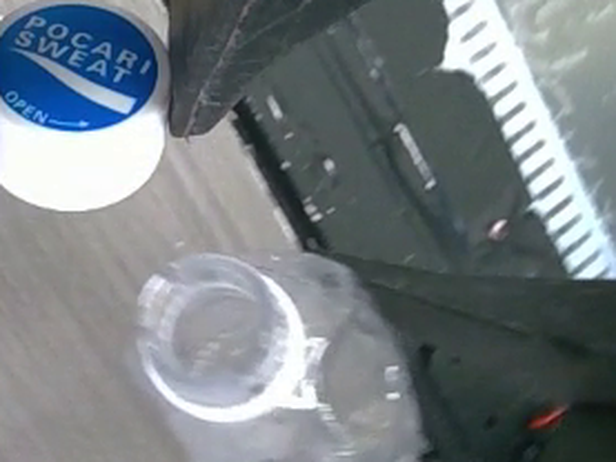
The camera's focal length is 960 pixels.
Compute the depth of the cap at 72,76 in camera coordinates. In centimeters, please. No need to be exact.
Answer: 13 cm
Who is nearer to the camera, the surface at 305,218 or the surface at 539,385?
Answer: The surface at 539,385
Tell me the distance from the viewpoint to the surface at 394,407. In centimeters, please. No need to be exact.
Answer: 24 cm
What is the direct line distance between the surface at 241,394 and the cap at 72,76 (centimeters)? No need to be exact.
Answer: 8 cm
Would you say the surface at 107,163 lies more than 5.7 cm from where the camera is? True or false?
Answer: True
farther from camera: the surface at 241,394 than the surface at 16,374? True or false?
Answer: False
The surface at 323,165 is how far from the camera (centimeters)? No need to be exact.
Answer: 45 cm
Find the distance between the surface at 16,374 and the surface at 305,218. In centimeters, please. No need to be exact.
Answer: 15 cm
